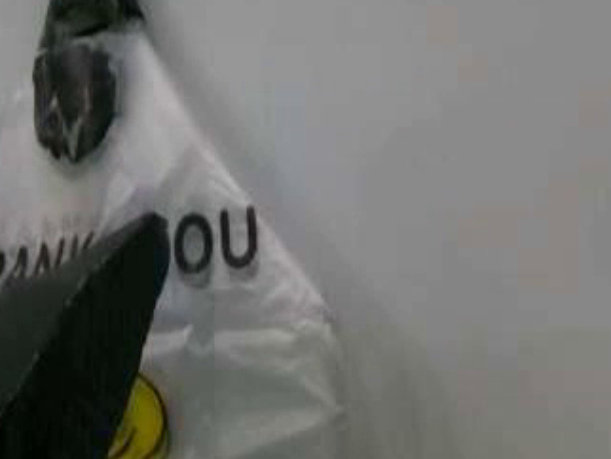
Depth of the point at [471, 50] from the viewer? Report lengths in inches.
about 15.4 inches

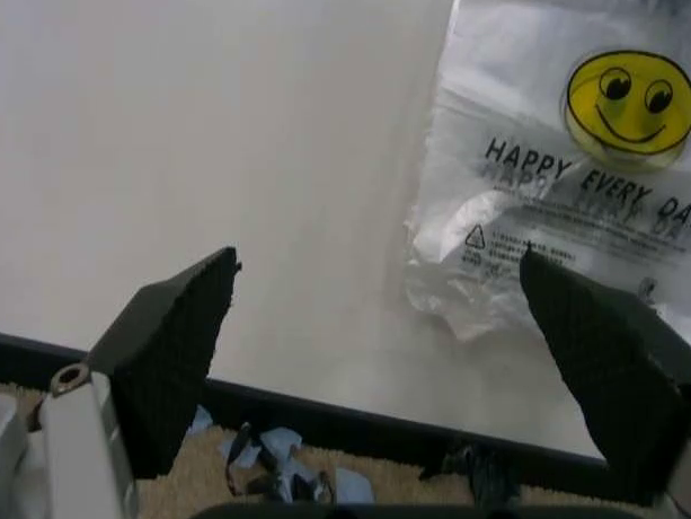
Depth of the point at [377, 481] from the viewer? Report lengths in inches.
about 17.1 inches

